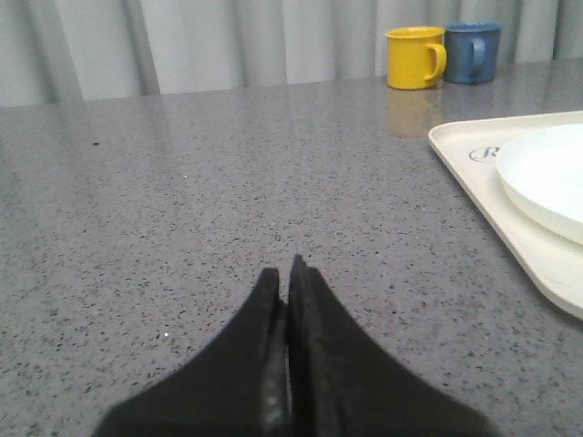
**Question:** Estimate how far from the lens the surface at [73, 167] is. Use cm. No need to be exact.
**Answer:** 45 cm

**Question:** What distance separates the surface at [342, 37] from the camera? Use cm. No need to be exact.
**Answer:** 68 cm

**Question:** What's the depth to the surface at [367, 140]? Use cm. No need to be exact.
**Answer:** 45 cm

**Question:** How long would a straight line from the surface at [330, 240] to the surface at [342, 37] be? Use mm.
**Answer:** 475 mm

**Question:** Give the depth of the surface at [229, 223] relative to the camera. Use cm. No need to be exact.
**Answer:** 32 cm

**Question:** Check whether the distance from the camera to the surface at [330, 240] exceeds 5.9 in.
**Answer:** Yes

